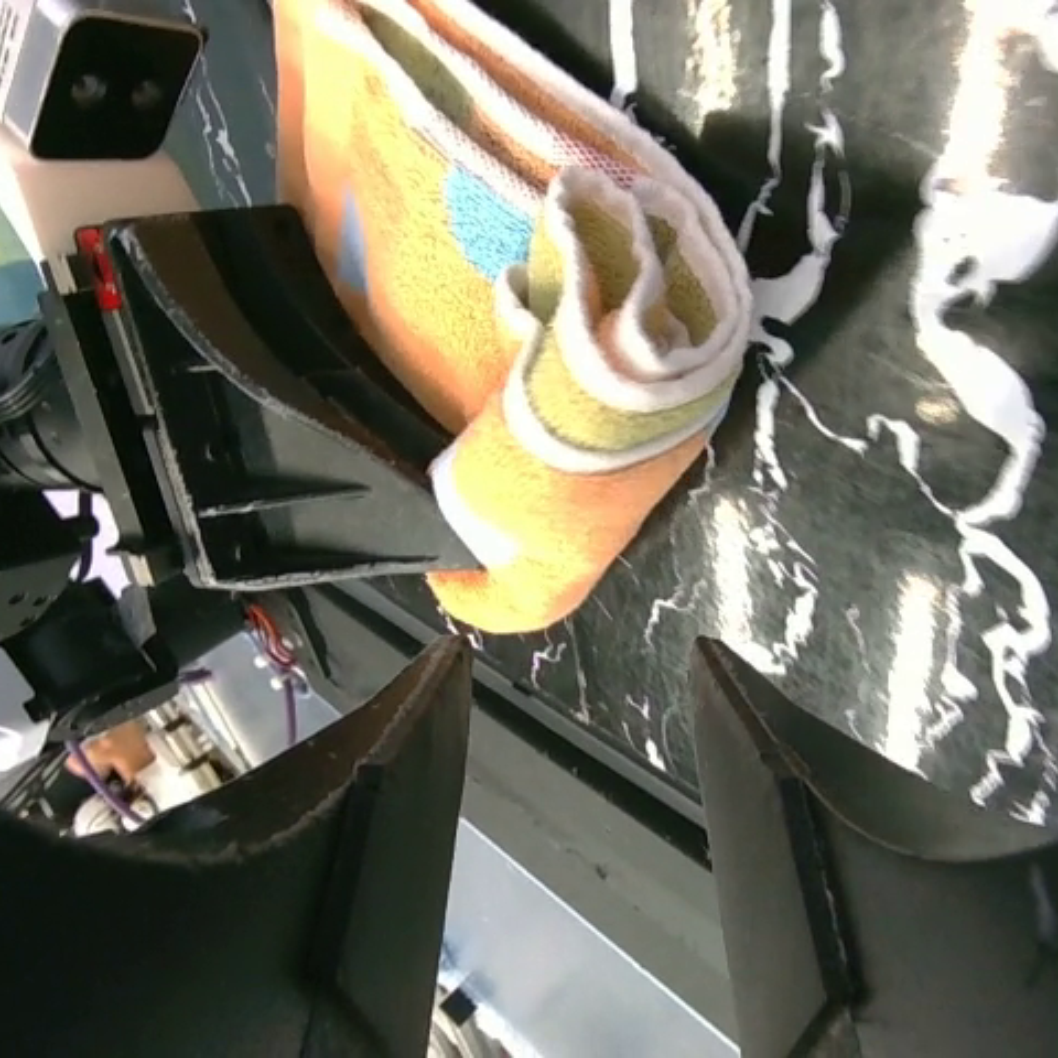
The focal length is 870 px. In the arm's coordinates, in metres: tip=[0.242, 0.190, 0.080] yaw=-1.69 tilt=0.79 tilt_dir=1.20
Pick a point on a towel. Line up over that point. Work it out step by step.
Towel: at (523, 254)
Where the gripper would land: (807, 475)
Gap right in the picture ≈ -0.056 m
Gap up in the picture ≈ 0.043 m
Picture right, in the arm's axes = (cos(yaw), sin(yaw)) = (cos(-1.69), sin(-1.69)) = (-0.119, -0.993)
Picture up, in the arm's axes = (-sin(yaw), cos(yaw)) = (0.993, -0.119)
Move = gap right * picture right + gap up * picture up = -0.056 * (-0.119, -0.993) + 0.043 * (0.993, -0.119) = (0.049, 0.050) m
New position = tip + move = (0.242, 0.190) + (0.049, 0.050) = (0.291, 0.240) m
Length of the move = sqrt(0.049^2 + 0.050^2) = 0.070 m
Lined up to begin with (within 0.02 m)? 0.070 >= 0.02, so no
